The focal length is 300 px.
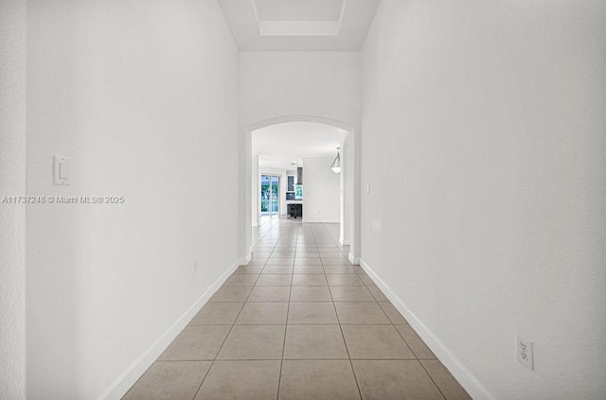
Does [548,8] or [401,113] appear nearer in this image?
[548,8]

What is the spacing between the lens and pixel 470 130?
155 centimetres

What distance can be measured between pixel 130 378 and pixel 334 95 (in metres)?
4.03

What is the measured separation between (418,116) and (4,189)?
7.65ft

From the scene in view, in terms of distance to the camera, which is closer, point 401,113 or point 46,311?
point 46,311

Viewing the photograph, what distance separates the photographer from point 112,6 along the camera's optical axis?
1.47 m

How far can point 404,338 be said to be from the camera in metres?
2.19

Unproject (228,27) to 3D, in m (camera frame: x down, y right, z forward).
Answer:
(-2.23, -0.96, 3.83)

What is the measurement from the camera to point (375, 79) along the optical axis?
11.6ft

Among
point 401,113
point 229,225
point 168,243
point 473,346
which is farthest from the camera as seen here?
point 229,225

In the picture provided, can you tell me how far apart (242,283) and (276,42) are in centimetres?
332

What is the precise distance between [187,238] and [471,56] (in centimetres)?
235

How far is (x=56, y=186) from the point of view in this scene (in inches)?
45.8

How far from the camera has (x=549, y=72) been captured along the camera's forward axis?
1.07 metres

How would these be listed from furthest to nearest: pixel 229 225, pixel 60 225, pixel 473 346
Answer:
pixel 229 225 → pixel 473 346 → pixel 60 225

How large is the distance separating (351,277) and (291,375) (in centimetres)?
220

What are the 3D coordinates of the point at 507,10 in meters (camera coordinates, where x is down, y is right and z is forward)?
(-0.81, 0.88, 1.27)

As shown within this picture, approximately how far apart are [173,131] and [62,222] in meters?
1.19

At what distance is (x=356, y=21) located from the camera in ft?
12.2

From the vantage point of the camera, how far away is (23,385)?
106cm

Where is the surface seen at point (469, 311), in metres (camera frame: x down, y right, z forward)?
(0.59, 0.88, 1.56)

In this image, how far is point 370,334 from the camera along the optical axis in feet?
7.41

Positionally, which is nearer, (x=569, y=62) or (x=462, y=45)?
(x=569, y=62)
